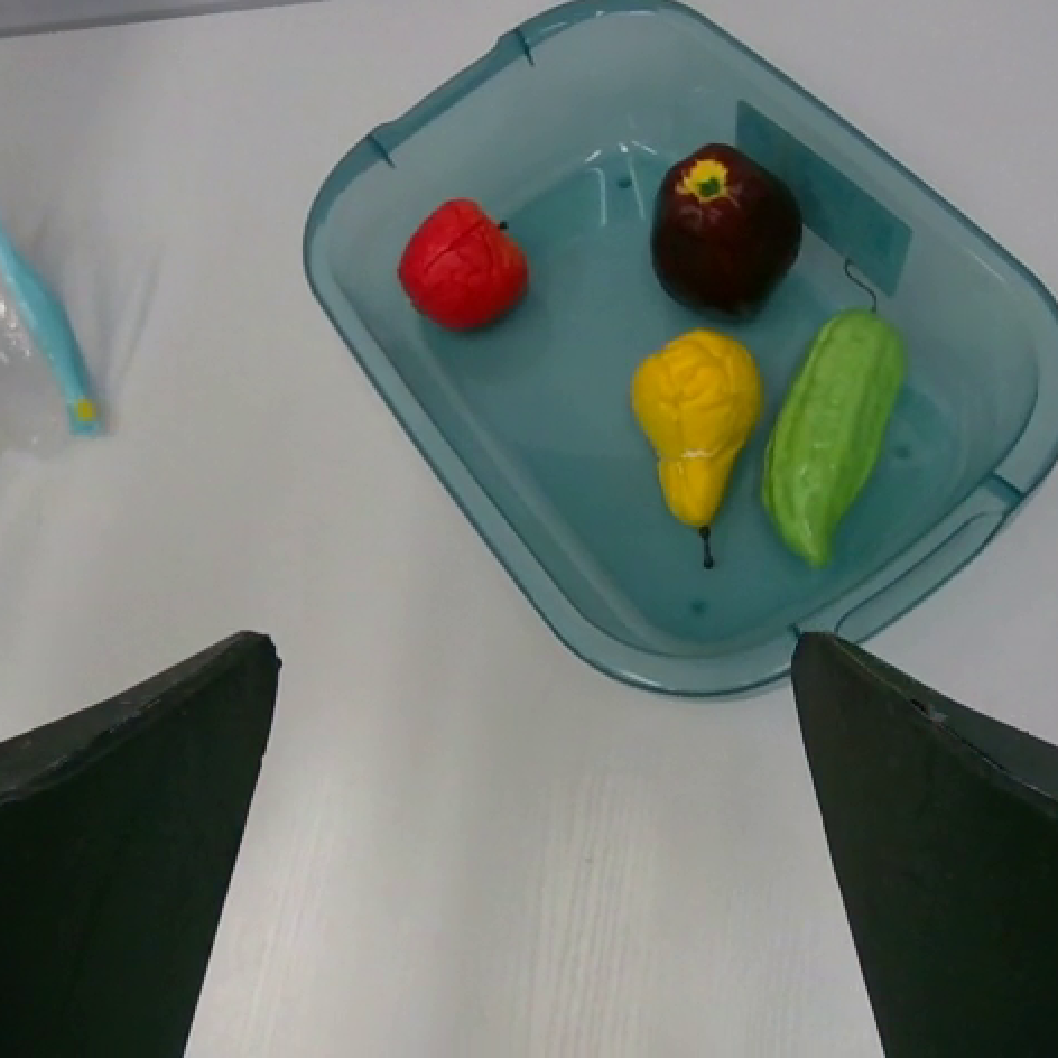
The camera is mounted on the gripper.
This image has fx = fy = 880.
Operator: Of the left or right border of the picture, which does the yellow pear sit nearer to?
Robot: Right.
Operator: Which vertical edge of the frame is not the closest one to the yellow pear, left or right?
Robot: Left.
